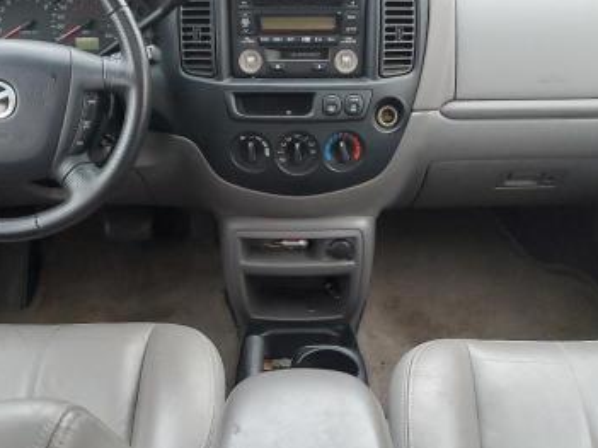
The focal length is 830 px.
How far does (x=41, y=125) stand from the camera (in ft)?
4.91

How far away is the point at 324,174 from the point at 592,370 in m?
0.69

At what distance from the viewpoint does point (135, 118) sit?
1466 mm

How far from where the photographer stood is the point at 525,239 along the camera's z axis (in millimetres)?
2470

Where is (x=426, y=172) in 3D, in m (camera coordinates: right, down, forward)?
(0.29, -0.12, 1.91)

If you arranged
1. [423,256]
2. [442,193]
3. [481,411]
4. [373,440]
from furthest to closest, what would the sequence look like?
[423,256] > [442,193] > [481,411] > [373,440]

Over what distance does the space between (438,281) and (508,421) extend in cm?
106

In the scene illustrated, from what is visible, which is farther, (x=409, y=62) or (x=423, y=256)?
(x=423, y=256)

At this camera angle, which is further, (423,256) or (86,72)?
(423,256)

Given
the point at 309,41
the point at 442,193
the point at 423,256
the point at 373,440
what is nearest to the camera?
the point at 373,440

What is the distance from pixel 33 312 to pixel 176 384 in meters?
1.07

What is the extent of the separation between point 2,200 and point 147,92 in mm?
638

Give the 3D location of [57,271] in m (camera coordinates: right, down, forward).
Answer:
(-0.71, 0.14, 2.41)

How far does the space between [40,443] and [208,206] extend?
1.41 m

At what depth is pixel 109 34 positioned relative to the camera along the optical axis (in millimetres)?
1701

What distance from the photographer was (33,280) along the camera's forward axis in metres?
2.37

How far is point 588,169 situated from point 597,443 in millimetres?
763

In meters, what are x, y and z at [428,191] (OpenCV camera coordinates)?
(0.31, -0.08, 1.99)

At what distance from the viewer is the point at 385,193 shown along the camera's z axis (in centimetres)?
188

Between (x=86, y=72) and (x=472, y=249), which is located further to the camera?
(x=472, y=249)

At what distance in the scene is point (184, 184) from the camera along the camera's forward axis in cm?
191

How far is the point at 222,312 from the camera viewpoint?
2.34m

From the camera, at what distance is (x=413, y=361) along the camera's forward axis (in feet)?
4.76
